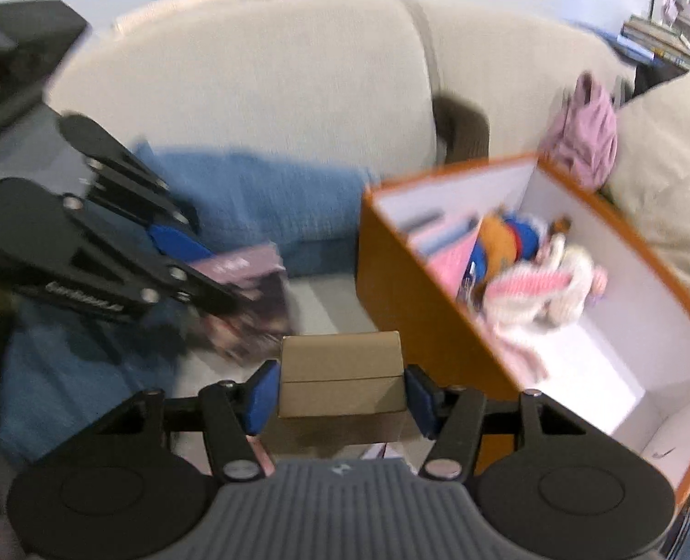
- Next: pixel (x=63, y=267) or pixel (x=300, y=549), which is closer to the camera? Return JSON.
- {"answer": "pixel (x=300, y=549)"}
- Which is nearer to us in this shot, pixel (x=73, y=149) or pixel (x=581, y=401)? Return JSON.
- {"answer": "pixel (x=73, y=149)"}
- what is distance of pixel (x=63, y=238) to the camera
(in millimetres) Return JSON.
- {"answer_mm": 91}
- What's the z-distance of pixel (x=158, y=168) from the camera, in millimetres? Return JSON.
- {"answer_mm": 238}
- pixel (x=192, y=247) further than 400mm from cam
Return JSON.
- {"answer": false}
